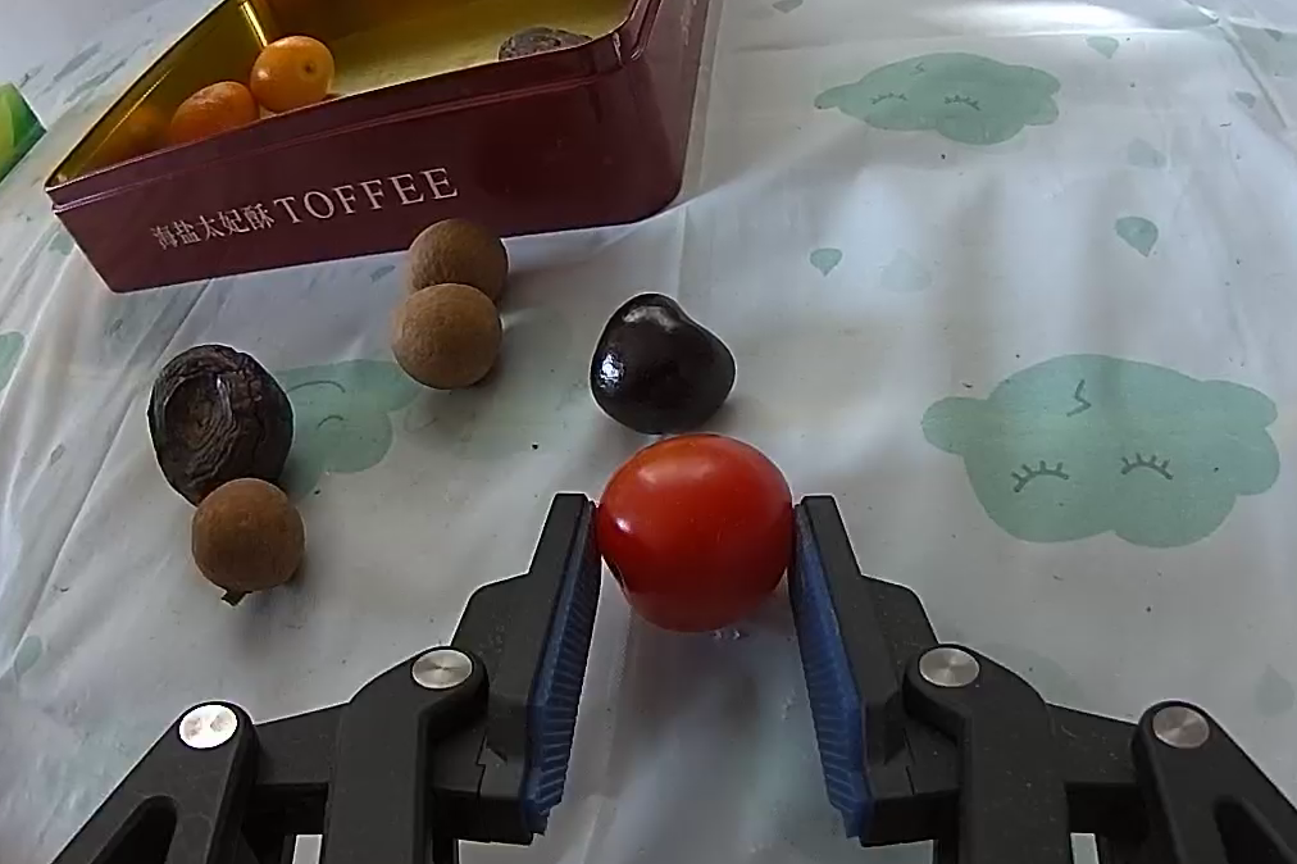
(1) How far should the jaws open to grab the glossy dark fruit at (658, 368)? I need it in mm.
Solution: 26 mm
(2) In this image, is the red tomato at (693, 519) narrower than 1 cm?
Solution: No
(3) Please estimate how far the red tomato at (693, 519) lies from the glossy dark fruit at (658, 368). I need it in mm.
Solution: 42 mm
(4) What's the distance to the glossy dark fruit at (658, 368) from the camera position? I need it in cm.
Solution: 14.6 cm
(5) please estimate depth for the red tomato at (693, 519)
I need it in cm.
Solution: 10.9 cm
